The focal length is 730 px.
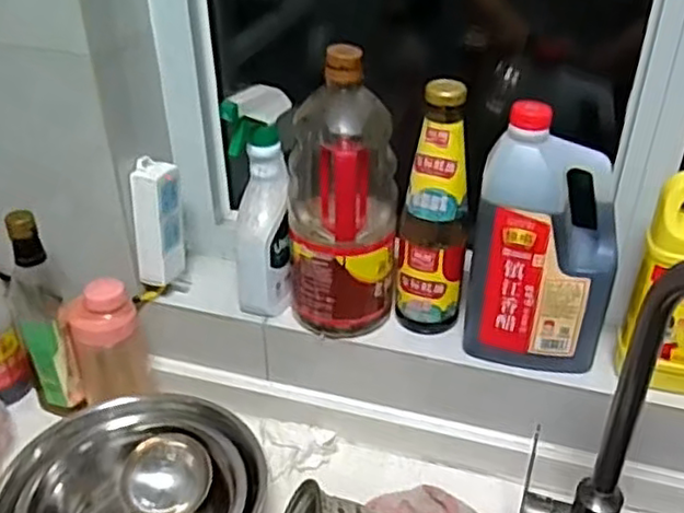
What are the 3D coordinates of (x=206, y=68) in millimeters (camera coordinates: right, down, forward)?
(-145, -201, 803)

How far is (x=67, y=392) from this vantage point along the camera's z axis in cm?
81.8

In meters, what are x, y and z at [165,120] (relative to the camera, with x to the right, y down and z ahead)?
(-0.193, -0.148, 0.822)

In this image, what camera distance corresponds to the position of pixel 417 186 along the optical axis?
0.704 m

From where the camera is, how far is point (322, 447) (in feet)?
2.651

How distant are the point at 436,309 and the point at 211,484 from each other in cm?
29.5

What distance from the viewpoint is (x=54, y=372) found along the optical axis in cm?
82.3

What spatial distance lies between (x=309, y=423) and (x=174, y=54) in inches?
16.85

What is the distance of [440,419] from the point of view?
2.563 feet

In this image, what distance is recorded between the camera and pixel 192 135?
83.1cm

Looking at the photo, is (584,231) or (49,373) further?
(49,373)

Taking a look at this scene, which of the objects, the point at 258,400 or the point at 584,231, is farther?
the point at 258,400

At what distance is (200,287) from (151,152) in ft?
0.531

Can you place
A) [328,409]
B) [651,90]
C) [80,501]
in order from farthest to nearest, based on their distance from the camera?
[328,409]
[80,501]
[651,90]

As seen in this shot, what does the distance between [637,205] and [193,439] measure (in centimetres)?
50.4

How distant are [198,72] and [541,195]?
0.391m

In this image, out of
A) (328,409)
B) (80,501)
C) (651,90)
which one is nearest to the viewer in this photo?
(651,90)

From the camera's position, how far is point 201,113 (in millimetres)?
820

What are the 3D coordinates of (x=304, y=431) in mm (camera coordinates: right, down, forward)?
(-42, 198, 816)

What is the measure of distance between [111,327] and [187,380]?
142 mm

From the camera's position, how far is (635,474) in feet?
2.501

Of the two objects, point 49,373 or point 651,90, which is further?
point 49,373

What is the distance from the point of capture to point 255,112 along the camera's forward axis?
2.322 ft
